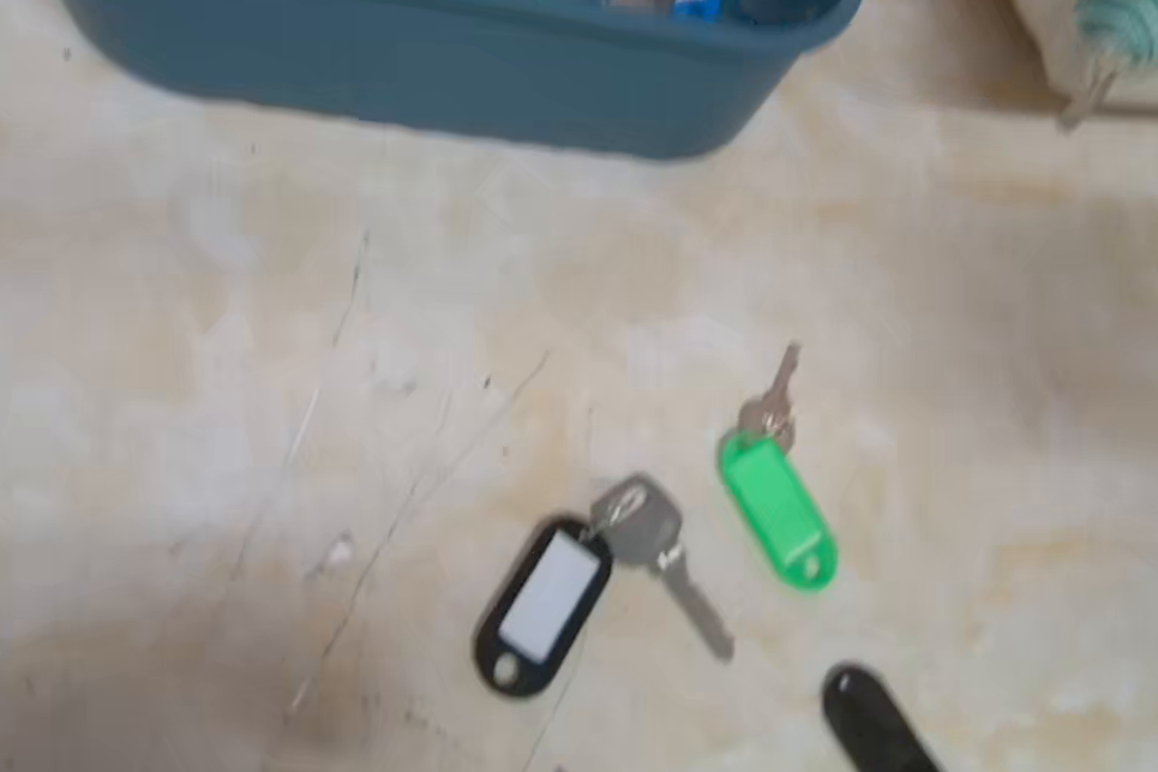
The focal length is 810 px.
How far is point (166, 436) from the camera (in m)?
0.203
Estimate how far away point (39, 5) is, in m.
0.239
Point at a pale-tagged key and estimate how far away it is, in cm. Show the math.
Position in the image: (635, 515)
Edge pixels: (614, 488), (732, 652)
Apparent size = √((732 - 614)² + (652 - 488)²) = 202 px
Physical size ≈ 5.3 cm
Depth = focal length × physical size / apparent size = 810 × 5.3 / 202 = 21.3 cm
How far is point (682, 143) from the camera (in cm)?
26.9
